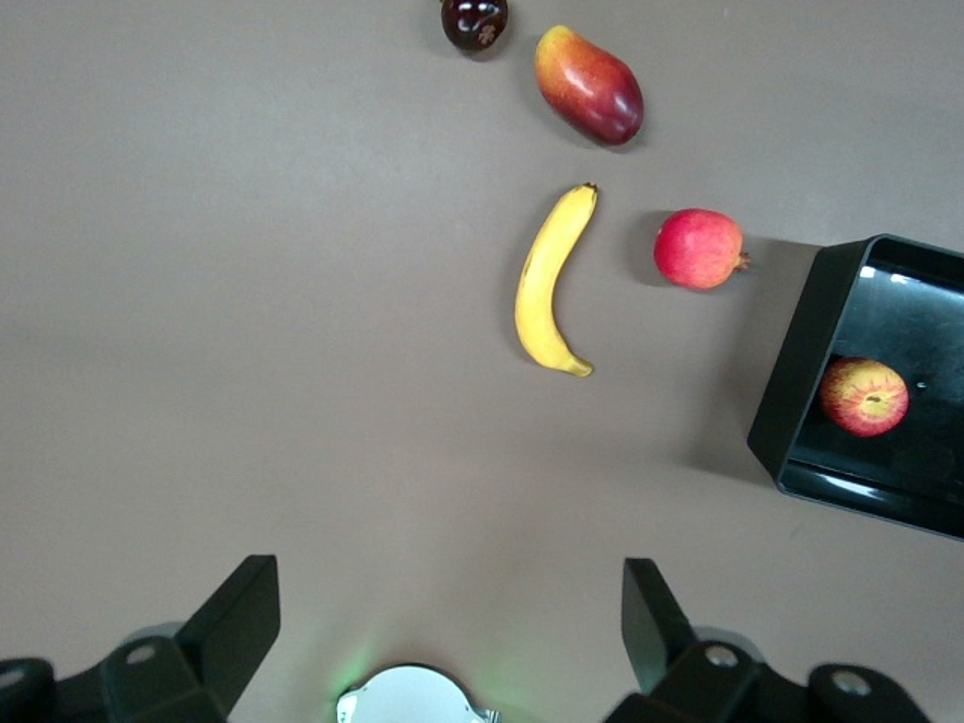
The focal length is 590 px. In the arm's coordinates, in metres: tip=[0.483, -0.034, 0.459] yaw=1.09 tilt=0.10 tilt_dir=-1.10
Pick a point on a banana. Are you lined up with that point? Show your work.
Banana: pixel (539, 338)
Where the gripper would land: (503, 351)
Offset right in the image ≈ 0.038 m
Offset up in the image ≈ 0.019 m
Image right, in the arm's axes = (cos(yaw), sin(yaw)) = (cos(1.09), sin(1.09)) = (0.462, 0.887)
Image up, in the arm's axes = (-sin(yaw), cos(yaw)) = (-0.887, 0.462)
Move = offset right · image right + offset up · image up = 0.038 · (0.462, 0.887) + 0.019 · (-0.887, 0.462) = (0.001, 0.042) m
Target = tip + move = (0.483, -0.034) + (0.001, 0.042) = (0.484, 0.008) m
Distance to move = √(0.001² + 0.042²) = 0.042 m
Lined up (within 0.02 m)? 0.042 ≥ 0.02, so no
